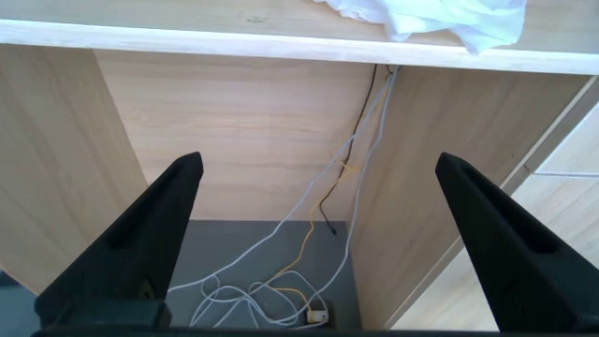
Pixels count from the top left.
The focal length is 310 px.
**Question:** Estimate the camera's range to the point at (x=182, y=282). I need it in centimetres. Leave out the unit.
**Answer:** 109.6

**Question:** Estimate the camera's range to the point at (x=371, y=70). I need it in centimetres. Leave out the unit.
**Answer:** 81.5

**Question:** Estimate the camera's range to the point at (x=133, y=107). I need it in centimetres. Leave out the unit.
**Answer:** 87.7

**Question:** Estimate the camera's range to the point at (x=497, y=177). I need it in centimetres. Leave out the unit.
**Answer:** 43.8

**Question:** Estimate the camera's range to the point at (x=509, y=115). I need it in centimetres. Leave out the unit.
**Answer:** 41.9

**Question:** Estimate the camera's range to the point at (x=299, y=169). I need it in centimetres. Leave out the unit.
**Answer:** 106.9

